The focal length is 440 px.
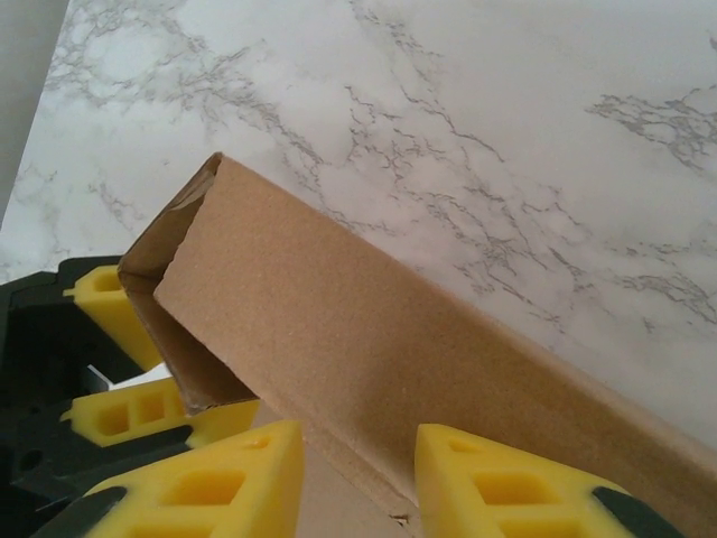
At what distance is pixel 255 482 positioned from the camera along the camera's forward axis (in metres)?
0.065

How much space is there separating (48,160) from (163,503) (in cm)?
53.1

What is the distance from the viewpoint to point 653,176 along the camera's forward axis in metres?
0.213

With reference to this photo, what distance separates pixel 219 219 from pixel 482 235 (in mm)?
165

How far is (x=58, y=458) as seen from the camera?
12.8 cm

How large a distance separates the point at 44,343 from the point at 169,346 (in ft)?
0.260

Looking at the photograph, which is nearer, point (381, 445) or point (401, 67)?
point (381, 445)

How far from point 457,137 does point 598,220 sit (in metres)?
0.091

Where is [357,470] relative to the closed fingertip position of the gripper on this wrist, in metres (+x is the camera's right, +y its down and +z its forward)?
(-0.001, 0.009, 0.007)

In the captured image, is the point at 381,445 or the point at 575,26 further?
the point at 575,26

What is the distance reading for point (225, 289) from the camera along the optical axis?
120 mm

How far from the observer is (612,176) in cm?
22.1

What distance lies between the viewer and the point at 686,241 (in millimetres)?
204

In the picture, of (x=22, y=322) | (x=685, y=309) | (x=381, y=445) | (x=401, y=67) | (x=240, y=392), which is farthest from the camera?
(x=401, y=67)

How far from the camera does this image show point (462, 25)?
26.5 centimetres

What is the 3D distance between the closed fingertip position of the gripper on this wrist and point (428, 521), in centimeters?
2.0

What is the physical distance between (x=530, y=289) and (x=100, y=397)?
0.658ft

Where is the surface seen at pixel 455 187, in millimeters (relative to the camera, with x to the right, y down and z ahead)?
(57, -50, 258)

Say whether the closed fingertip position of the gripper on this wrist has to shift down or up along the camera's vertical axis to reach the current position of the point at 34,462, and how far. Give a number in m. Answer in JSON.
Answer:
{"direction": "down", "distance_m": 0.021}

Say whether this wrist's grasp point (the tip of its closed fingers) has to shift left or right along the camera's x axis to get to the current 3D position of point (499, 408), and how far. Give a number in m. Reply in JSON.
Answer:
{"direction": "right", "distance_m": 0.029}

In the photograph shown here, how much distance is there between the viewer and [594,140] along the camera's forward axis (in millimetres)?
226

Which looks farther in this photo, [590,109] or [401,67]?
[401,67]

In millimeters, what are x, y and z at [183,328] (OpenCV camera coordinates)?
(-54, 17, 136)

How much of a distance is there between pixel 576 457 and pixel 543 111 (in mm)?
205

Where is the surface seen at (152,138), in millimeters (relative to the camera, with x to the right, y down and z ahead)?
(-183, -120, 391)

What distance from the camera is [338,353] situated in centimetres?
10.5

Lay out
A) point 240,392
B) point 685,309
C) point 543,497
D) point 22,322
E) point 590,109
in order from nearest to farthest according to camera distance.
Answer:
point 543,497 → point 240,392 → point 22,322 → point 685,309 → point 590,109
